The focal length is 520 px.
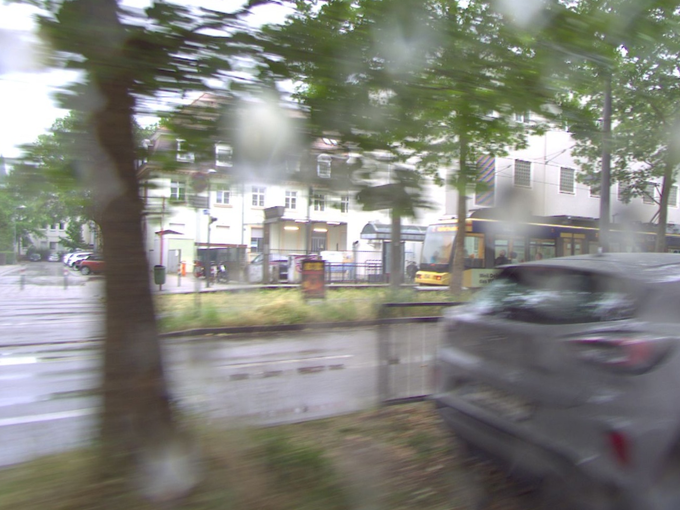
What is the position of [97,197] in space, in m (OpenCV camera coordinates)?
(-1.22, -0.28, 2.69)

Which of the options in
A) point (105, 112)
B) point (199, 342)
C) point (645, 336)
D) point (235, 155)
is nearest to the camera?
point (645, 336)

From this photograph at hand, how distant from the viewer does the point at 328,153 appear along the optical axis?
3.69 meters

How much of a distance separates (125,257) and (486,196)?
93.6ft

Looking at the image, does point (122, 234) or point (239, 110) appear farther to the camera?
point (239, 110)

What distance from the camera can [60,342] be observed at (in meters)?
8.59

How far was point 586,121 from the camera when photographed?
3.84 m

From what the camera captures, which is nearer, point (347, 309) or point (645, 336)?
point (645, 336)

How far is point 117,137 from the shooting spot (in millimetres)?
2763

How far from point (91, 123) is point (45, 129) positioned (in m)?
0.79

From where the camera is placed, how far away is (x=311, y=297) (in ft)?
40.4

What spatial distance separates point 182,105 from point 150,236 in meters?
1.31

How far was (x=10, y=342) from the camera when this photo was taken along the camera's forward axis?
27.9ft

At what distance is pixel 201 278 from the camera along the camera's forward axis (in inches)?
415

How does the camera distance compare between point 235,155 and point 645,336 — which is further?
point 235,155

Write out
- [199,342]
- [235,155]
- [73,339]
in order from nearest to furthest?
[235,155] < [73,339] < [199,342]

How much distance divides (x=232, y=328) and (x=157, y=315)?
299 inches

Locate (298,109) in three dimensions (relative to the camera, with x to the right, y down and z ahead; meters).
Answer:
(-0.24, -0.82, 3.08)

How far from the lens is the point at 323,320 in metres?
11.1

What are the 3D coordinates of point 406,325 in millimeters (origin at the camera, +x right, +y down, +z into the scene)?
(1595, 1628, 12401)

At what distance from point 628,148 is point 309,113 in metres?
18.3

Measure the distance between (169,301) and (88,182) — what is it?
27.6 inches

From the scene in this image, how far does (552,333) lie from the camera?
2631mm
